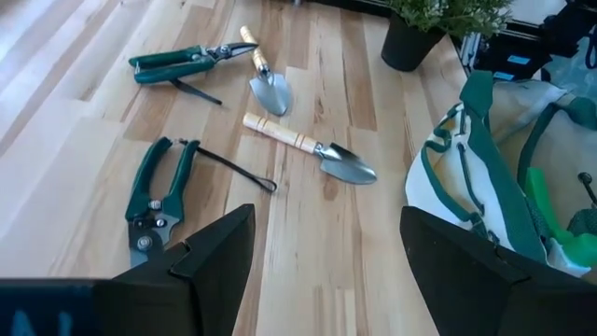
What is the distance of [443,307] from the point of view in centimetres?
8.1

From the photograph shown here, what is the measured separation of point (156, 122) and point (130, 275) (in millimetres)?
333

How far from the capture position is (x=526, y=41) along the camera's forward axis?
24.68 inches

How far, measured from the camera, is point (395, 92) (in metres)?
0.472

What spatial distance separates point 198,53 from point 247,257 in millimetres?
383

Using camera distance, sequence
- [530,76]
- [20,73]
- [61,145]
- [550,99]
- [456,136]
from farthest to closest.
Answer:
[530,76] > [20,73] > [61,145] > [550,99] > [456,136]

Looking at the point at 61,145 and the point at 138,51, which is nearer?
the point at 61,145

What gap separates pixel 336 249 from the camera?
1.013ft

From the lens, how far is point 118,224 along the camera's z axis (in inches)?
11.06

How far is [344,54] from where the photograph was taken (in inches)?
19.90

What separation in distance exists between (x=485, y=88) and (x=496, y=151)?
57 millimetres

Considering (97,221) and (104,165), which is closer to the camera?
(97,221)

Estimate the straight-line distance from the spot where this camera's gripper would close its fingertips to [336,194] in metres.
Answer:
0.238

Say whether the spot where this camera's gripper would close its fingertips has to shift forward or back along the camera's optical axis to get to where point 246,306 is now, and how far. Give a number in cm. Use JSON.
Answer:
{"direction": "forward", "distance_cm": 15.4}

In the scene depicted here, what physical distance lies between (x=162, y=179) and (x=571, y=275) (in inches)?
12.65

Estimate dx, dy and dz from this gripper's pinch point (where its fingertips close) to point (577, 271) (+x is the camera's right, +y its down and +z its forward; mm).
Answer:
(157, 42, 71)

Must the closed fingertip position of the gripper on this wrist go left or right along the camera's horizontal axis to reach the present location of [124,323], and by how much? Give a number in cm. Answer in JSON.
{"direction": "left", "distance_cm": 3.4}

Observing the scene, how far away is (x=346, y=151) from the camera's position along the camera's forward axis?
14.85 inches

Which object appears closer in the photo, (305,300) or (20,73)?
(305,300)

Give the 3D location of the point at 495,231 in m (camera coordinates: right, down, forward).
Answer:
(0.142, 0.044, 0.218)

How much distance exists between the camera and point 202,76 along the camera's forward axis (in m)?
0.412

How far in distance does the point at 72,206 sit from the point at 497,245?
33.7 cm

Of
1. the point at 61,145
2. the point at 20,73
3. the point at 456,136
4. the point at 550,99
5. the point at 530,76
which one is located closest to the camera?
the point at 456,136

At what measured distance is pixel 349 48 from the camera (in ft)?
1.705

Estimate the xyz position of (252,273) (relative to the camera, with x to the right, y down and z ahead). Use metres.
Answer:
(-0.045, 0.096, 0.280)

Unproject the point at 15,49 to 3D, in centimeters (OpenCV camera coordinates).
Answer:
(-35.8, -15.1, 37.5)

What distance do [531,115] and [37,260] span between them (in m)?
0.464
